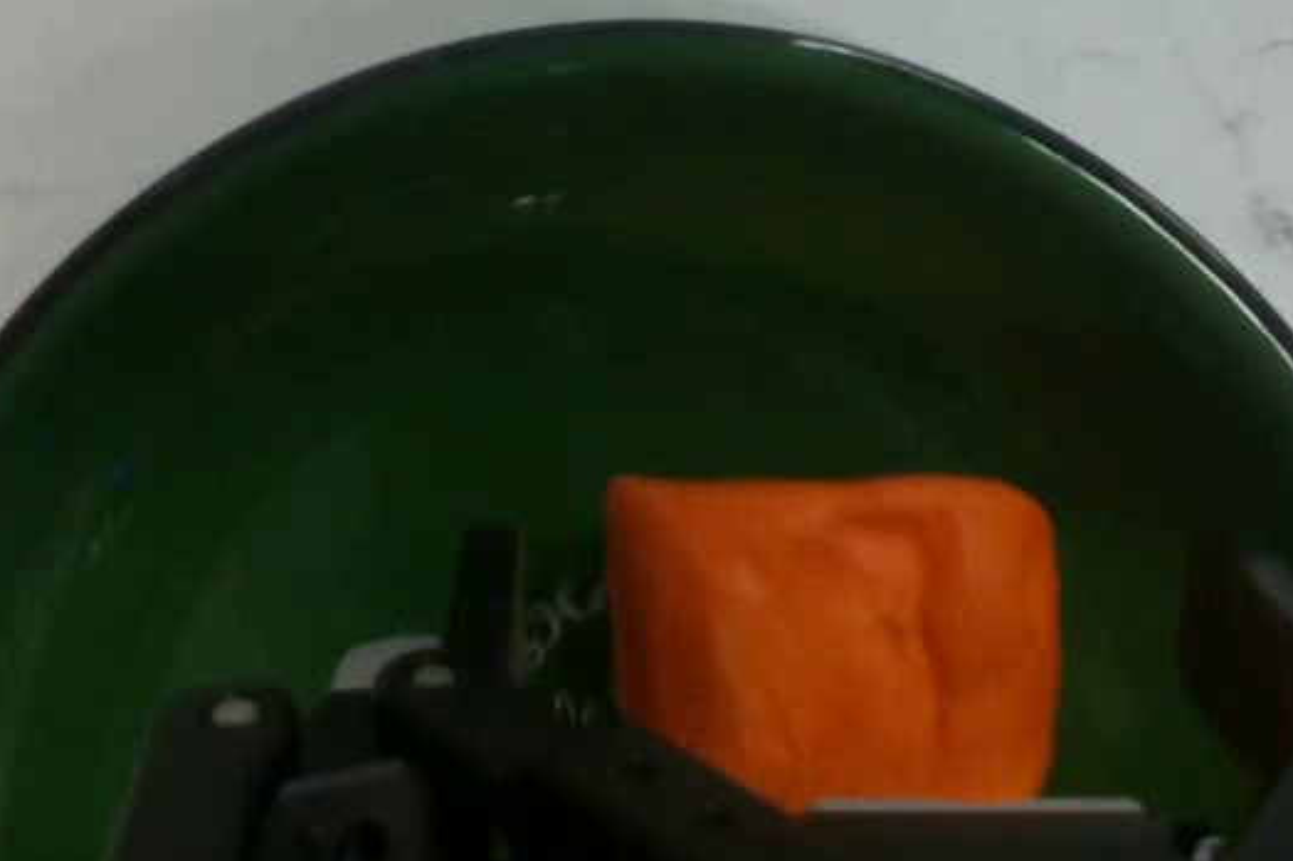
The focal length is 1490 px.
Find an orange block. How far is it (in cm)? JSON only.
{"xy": [835, 637], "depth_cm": 18.3}
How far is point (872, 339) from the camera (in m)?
0.248
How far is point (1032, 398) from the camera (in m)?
0.244
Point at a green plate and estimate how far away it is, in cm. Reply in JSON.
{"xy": [312, 344], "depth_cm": 24.1}
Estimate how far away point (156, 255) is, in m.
0.224
